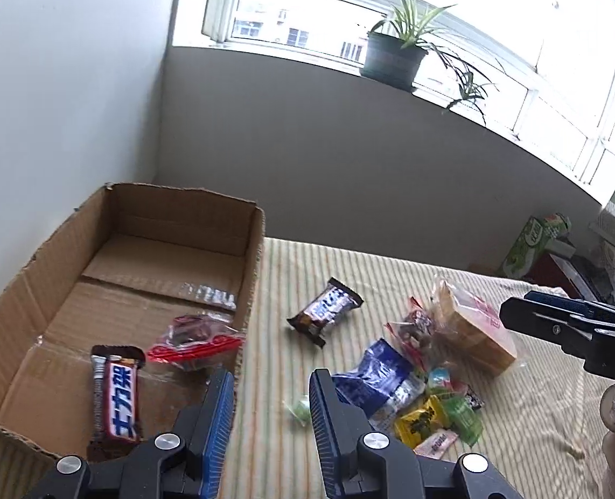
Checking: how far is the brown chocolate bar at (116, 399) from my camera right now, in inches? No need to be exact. Somewhere near 6 in.
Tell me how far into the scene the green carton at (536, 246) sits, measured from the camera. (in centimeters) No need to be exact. It's 88 cm away.
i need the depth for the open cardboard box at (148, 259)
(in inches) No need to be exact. Around 12 in.
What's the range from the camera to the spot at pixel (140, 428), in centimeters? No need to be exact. I'd estimate 15 cm.
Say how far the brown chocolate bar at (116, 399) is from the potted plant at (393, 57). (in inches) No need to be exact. Somewhere around 31 in.
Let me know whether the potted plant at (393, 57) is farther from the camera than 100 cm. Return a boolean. false
